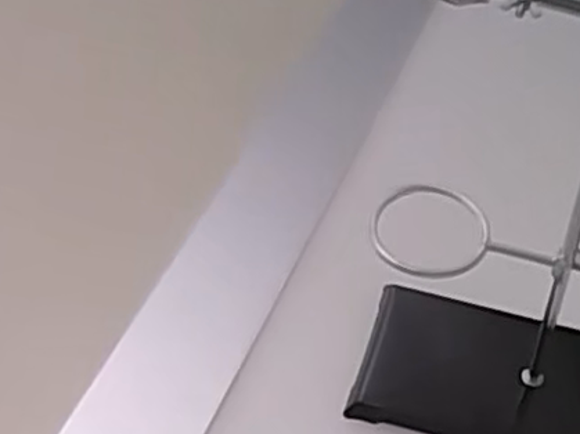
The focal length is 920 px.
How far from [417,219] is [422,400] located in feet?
0.51

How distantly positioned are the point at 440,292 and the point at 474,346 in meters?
0.05

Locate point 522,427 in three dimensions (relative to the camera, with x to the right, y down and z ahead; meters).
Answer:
(0.177, 0.161, 0.702)

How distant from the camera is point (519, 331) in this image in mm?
731

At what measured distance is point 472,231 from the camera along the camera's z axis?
2.127 ft

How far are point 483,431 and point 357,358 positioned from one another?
11.1 centimetres

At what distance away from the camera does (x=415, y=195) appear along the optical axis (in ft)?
2.08

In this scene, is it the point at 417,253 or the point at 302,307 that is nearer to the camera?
the point at 417,253

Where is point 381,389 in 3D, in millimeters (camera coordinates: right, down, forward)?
(71, 134, 723)

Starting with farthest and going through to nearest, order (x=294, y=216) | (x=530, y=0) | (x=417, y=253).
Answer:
(x=294, y=216)
(x=417, y=253)
(x=530, y=0)

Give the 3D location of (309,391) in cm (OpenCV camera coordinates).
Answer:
(1.5, 13.3, 71.2)

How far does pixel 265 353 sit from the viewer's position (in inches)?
28.85

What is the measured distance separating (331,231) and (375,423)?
0.18 m

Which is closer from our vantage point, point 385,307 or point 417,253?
point 417,253

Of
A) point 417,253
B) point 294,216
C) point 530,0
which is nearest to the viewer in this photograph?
point 530,0

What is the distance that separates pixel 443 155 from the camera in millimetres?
854

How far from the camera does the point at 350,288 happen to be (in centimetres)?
76.7

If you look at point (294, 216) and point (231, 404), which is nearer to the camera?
point (231, 404)

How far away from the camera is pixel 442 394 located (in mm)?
719

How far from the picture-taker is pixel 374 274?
766 millimetres

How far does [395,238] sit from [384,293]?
10.7 cm

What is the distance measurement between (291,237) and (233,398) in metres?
0.15

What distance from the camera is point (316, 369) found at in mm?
722
